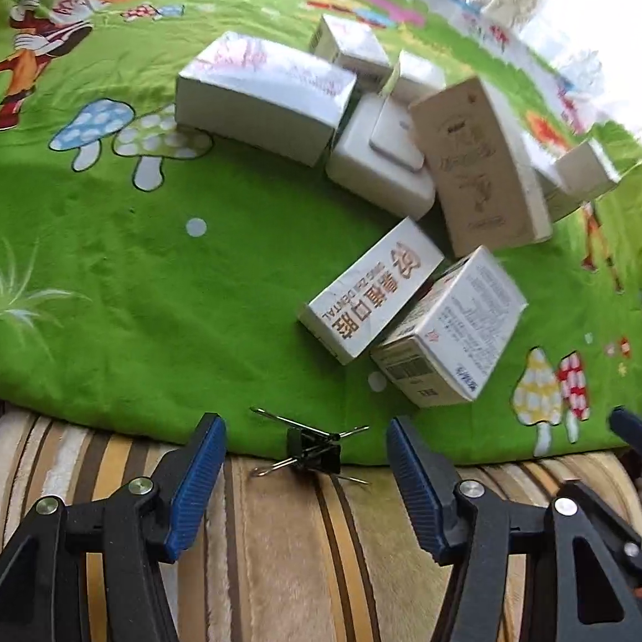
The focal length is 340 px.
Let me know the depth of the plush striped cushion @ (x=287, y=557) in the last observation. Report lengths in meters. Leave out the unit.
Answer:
0.099
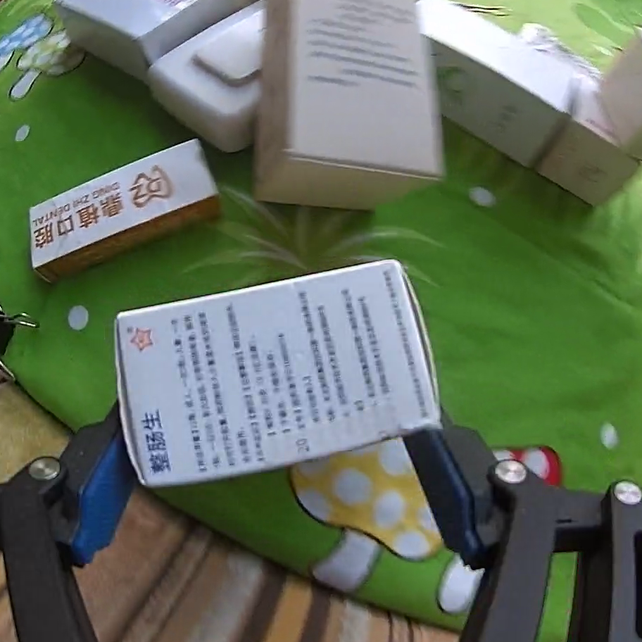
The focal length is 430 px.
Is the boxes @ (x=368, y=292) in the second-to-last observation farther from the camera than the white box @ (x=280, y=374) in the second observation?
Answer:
yes
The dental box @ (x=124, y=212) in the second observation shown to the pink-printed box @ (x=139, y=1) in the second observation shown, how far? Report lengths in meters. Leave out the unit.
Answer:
0.116
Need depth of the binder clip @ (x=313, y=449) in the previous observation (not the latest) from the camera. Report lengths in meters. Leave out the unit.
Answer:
0.128
